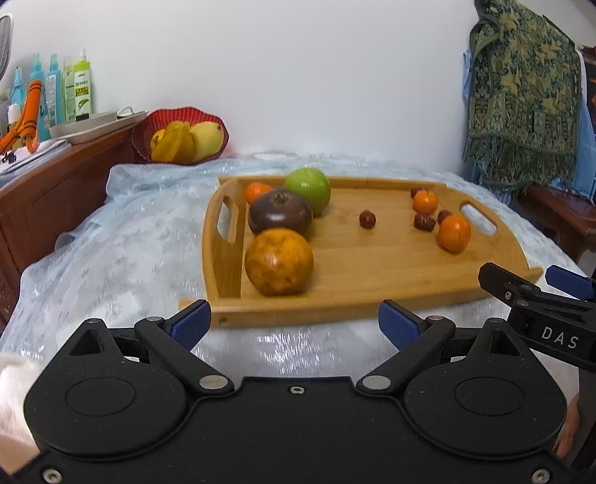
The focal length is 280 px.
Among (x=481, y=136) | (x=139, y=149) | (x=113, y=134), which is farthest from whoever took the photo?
(x=481, y=136)

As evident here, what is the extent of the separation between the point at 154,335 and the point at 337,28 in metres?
0.76

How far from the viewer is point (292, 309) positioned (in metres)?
0.19

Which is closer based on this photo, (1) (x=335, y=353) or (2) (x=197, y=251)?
(1) (x=335, y=353)

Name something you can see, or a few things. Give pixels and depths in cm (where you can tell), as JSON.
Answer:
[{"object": "green apple", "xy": [308, 190], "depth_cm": 31.2}, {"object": "small tangerine", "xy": [256, 192]}, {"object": "wooden tray", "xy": [373, 276], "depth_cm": 25.2}, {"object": "red bowl", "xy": [178, 116]}, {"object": "dark purple tomato", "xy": [280, 217], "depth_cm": 26.2}, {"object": "wooden sideboard", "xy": [45, 179]}]

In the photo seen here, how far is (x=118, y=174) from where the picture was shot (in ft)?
1.29

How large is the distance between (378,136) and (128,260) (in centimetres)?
69.4

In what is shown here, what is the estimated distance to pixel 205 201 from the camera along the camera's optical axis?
37.8 centimetres

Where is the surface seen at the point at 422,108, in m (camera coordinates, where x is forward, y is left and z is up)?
(0.691, -0.368, 0.365)

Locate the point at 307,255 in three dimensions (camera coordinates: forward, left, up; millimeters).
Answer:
(210, -8, -17)

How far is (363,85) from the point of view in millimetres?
655

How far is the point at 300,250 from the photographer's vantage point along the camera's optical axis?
8.15 inches

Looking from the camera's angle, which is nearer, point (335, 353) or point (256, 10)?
point (335, 353)

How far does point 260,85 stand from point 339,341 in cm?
65.1

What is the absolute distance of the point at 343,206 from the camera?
1.211 feet

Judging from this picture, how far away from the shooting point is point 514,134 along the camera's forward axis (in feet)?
1.99

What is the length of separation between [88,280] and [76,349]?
228 mm

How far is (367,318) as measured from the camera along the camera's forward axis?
0.701ft
